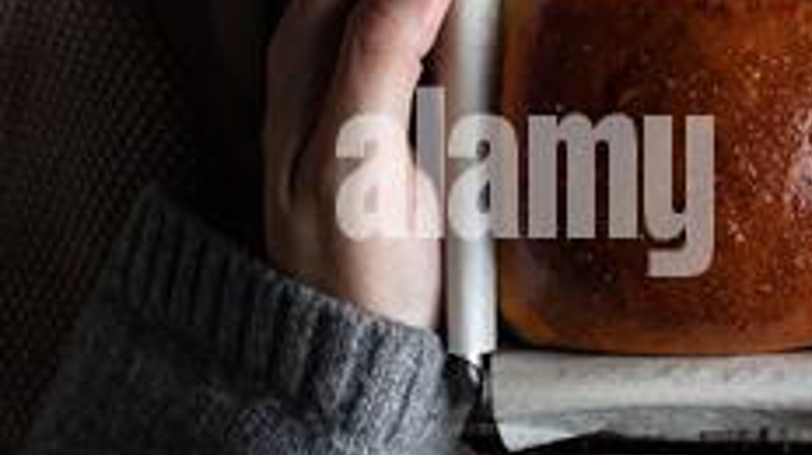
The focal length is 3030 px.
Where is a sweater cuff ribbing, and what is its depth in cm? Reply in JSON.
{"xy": [274, 327], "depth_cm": 75.6}
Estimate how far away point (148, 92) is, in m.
0.828
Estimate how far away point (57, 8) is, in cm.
82.8
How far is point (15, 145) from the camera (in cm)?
83.9
